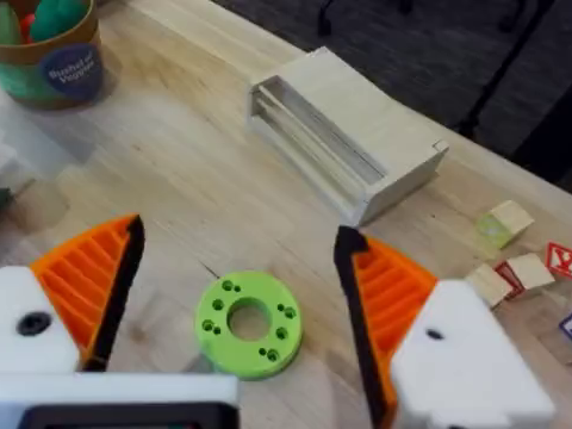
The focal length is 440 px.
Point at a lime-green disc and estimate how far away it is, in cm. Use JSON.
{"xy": [253, 359], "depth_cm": 34.1}
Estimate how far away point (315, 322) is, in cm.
37.8
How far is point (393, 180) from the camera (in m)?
0.395
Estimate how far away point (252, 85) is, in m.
0.465
